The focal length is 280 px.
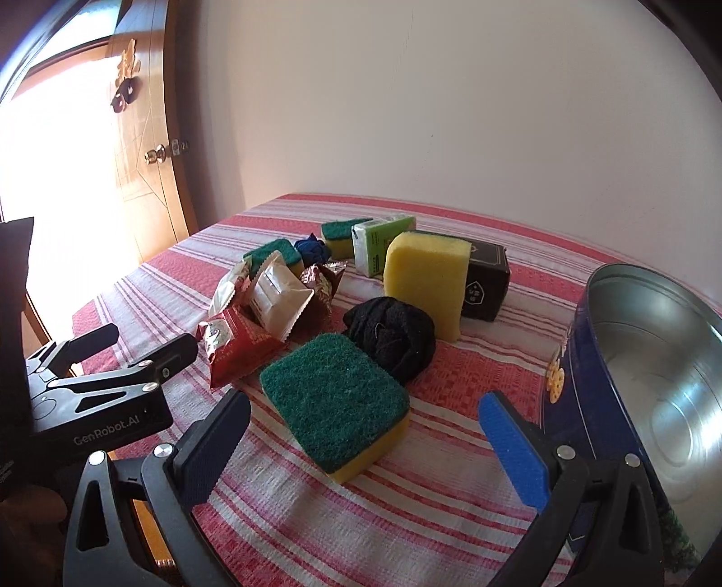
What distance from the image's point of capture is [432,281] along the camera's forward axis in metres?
0.184

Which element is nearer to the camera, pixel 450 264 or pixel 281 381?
pixel 281 381

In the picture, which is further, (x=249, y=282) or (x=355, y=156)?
(x=355, y=156)

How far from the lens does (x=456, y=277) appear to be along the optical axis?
0.177 m

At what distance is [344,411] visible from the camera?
12.6 cm

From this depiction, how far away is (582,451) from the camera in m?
0.086

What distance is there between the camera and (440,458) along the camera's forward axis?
0.435 feet

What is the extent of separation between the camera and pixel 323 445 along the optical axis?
0.371 feet

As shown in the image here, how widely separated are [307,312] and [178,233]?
905 mm

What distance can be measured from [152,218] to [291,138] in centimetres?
73.3

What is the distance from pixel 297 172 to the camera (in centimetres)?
62.3

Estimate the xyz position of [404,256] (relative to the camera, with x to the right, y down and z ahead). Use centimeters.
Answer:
(2.7, -3.7, 18.4)

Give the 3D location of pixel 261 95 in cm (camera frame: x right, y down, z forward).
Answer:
(-26.2, -55.7, 51.8)

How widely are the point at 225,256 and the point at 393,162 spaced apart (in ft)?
1.219

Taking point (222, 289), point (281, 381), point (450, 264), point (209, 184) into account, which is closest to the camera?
point (281, 381)

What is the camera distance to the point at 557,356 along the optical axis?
6.05 inches

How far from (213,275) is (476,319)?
0.304 metres

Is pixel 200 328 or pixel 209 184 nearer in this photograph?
pixel 200 328

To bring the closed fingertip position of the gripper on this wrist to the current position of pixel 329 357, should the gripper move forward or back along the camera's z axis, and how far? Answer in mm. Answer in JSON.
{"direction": "forward", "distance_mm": 23}

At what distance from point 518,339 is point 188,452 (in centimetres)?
22.8

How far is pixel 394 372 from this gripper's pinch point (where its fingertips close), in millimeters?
29

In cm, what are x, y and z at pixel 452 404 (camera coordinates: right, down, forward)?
(5.5, 5.8, 16.1)

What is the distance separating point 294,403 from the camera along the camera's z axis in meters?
0.130

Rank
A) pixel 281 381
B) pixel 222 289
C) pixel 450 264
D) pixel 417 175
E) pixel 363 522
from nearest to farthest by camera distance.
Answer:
pixel 363 522, pixel 281 381, pixel 450 264, pixel 222 289, pixel 417 175

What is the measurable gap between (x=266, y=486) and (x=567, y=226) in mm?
574

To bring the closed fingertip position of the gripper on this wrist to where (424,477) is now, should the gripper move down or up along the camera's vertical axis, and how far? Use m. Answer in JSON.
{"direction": "down", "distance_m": 0.050}

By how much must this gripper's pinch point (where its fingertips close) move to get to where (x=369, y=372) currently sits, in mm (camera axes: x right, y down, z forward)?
(2, -5, 13)
